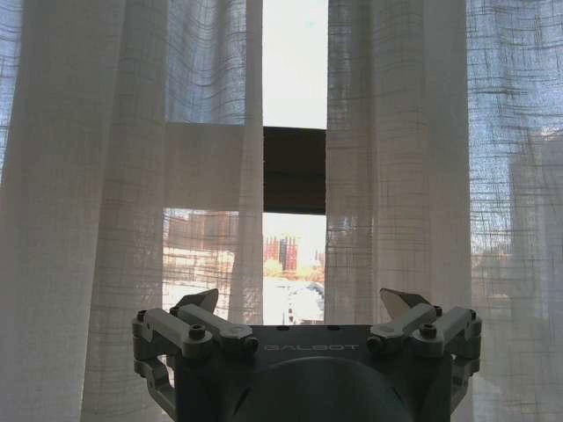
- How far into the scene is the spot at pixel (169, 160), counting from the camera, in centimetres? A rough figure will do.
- About 40 centimetres.
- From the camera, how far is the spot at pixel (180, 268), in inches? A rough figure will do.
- It's roughly 15 inches from the lens.
